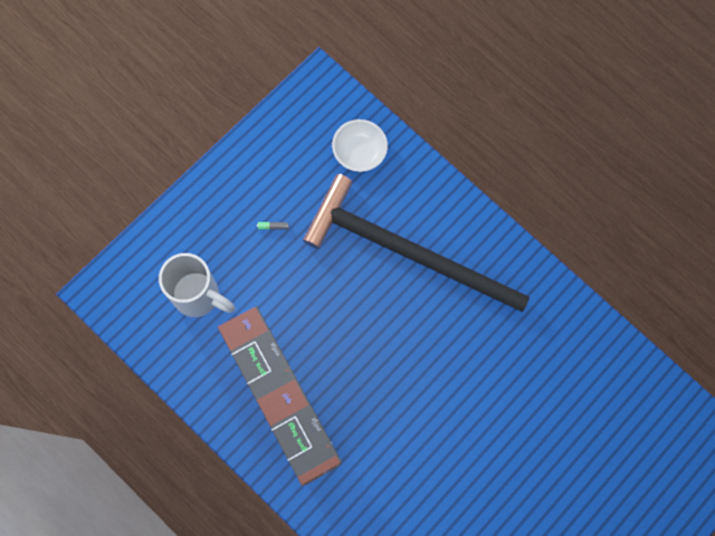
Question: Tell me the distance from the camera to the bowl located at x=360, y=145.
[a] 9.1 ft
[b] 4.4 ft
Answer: b

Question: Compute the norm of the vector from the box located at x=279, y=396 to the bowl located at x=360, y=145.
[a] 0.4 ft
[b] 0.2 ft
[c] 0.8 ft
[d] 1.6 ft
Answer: d

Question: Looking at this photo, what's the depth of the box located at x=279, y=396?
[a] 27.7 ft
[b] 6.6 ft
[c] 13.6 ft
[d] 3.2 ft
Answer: d

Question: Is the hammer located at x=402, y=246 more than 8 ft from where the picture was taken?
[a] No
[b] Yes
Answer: a

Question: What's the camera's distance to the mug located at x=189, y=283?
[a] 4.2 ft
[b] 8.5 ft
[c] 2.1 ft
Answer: a

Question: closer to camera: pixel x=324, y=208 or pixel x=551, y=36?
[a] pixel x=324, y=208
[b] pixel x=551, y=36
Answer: a

